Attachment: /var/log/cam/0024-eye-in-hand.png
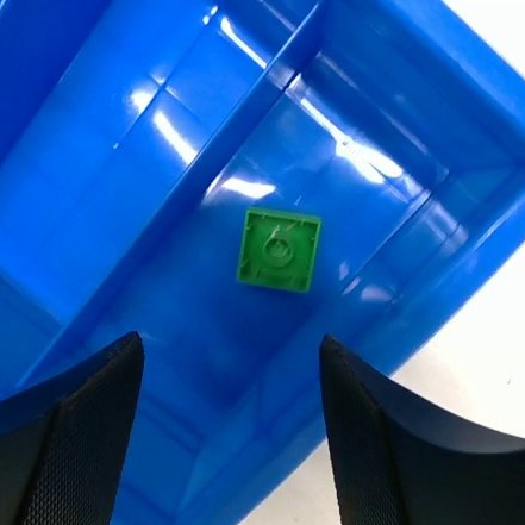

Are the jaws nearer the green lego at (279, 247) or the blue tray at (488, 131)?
the green lego
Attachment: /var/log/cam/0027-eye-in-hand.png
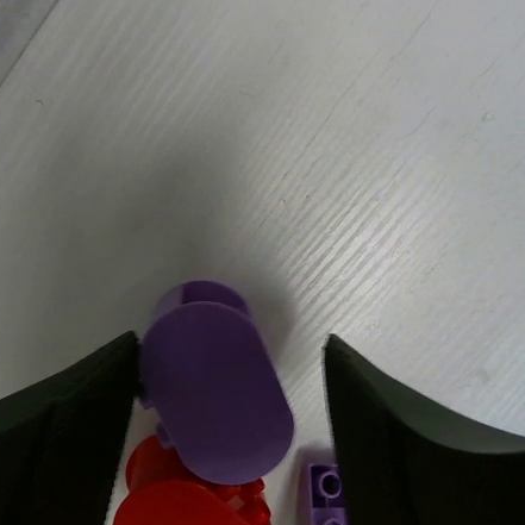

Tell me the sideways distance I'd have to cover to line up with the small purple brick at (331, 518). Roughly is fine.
right: 37 mm
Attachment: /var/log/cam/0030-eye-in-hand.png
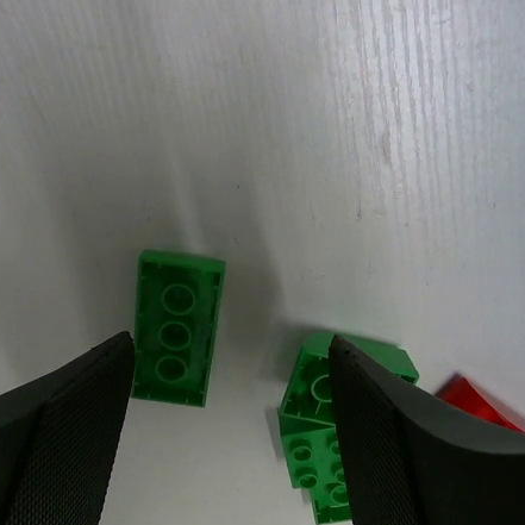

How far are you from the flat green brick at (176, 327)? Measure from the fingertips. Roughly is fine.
43 mm
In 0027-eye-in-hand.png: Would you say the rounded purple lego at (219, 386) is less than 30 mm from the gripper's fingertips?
yes
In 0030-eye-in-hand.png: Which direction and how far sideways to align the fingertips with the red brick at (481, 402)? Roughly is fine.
right: 103 mm
